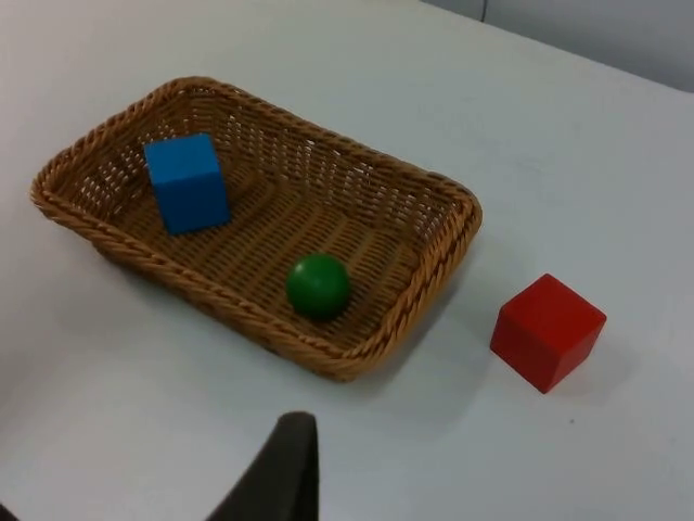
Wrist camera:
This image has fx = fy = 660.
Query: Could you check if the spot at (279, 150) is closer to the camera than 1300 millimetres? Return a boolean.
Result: True
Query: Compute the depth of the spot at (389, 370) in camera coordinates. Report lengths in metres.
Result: ~0.456 metres
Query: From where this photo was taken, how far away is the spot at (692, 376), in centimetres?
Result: ~45.9 centimetres
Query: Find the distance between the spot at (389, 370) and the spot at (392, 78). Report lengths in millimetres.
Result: ~358 millimetres
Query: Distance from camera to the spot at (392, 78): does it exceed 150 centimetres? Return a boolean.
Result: False
